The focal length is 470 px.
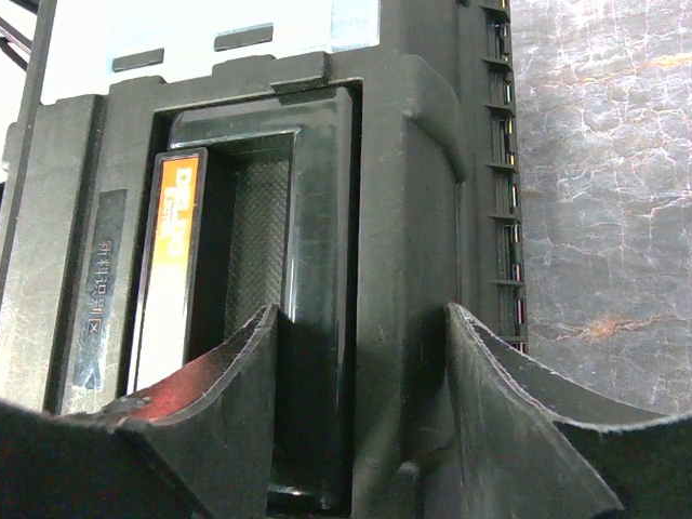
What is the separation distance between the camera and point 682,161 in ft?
0.83

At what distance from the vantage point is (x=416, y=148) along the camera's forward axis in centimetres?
13.8

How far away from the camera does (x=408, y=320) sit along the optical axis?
12.4 centimetres

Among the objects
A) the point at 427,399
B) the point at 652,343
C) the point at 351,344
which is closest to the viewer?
the point at 427,399

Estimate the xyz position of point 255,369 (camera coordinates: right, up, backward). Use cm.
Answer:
(-1.8, -2.2, -9.6)

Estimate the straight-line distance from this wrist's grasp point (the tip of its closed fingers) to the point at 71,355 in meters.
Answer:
0.10

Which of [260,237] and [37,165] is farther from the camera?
[37,165]

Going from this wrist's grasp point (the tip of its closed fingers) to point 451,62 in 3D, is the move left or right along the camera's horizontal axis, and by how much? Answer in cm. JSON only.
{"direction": "right", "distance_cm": 3.0}

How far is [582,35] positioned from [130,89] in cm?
27.9

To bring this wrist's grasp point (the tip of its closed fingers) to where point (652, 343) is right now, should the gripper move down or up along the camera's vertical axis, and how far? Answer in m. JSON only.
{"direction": "down", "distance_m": 0.029}

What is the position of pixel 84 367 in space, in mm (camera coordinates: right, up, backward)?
(-84, -35, -154)

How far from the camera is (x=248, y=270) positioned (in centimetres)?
14.6

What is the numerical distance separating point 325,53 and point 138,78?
71 millimetres

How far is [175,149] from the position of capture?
0.517 ft

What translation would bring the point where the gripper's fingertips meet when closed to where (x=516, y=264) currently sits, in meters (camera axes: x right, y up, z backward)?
(0.059, 0.016, -0.029)

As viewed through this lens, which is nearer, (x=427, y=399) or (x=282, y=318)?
(x=427, y=399)

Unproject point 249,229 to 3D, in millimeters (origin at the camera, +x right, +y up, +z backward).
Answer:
(-30, 9, -150)

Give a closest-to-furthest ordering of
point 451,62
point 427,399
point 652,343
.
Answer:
point 427,399
point 451,62
point 652,343

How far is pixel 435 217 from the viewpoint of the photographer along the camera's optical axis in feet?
0.47

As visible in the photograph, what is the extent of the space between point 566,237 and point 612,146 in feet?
0.20

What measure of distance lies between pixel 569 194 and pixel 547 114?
0.06 meters

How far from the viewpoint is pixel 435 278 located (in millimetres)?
137

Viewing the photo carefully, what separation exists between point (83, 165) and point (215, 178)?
0.05 meters

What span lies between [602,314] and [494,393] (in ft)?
0.74

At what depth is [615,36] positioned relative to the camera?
0.933 ft

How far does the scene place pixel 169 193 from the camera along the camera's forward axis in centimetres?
15.1

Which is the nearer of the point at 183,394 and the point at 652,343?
the point at 183,394
